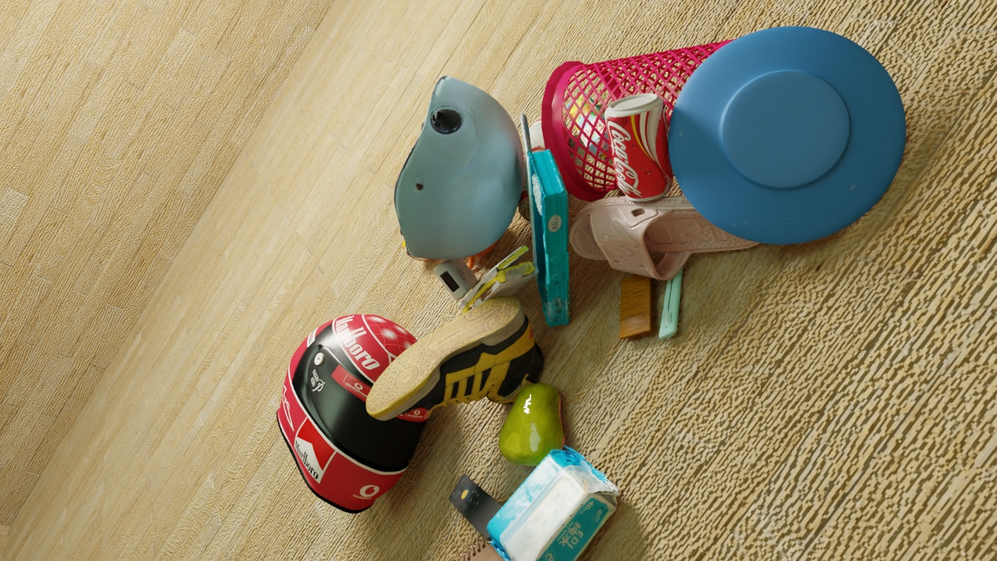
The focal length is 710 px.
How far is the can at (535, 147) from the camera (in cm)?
107.9
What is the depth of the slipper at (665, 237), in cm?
81.1
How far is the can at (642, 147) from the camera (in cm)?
78.2
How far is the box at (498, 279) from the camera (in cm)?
98.1
